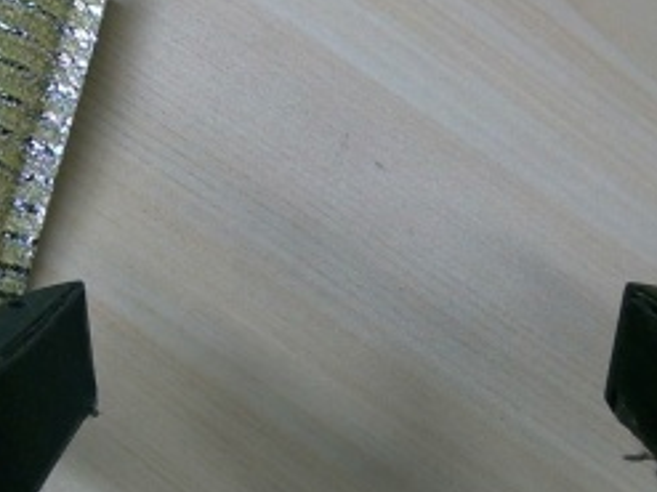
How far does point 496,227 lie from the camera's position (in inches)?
5.62

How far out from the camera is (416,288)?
136 mm

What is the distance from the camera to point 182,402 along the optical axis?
0.398 feet

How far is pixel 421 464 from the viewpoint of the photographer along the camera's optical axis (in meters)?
0.13

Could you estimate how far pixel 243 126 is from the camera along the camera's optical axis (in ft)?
0.45

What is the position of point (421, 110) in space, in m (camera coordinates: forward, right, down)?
(0.146, 0.023, -0.034)

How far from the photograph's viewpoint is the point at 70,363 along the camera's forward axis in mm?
82

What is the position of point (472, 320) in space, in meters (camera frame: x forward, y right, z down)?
(0.136, 0.033, 0.018)

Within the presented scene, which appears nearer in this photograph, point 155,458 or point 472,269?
point 155,458

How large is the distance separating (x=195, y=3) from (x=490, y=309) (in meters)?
0.10

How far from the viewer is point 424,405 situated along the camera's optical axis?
130mm

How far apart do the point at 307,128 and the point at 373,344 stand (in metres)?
0.05

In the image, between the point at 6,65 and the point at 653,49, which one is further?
the point at 653,49

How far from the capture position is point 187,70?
139 mm

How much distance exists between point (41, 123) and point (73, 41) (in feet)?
0.07

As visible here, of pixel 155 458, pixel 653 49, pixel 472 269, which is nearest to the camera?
pixel 155 458

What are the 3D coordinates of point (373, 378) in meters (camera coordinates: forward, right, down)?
(0.129, 0.010, 0.030)

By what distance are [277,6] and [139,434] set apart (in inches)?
4.23

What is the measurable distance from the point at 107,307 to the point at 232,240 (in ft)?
0.10

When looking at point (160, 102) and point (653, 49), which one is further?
point (653, 49)

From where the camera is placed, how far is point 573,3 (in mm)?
161

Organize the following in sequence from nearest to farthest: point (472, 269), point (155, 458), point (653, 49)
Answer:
point (155, 458)
point (472, 269)
point (653, 49)

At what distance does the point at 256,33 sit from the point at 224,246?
0.06 m
